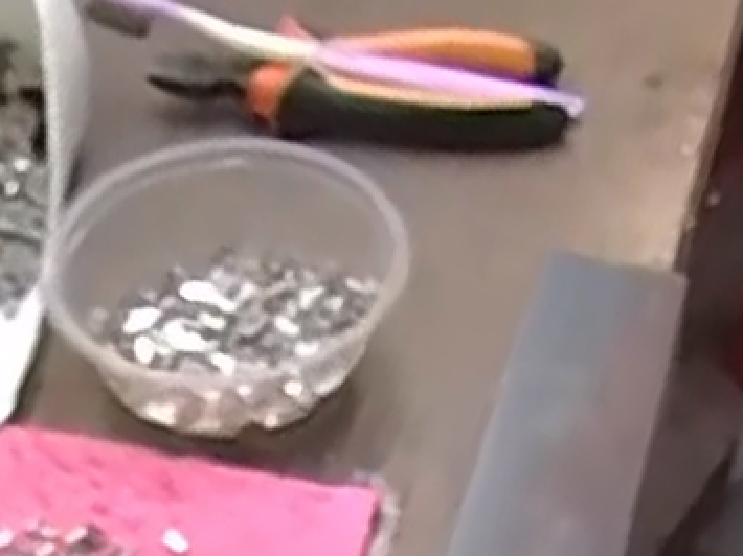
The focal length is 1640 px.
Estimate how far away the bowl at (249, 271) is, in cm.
50.8
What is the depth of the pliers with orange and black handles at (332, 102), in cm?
60.8
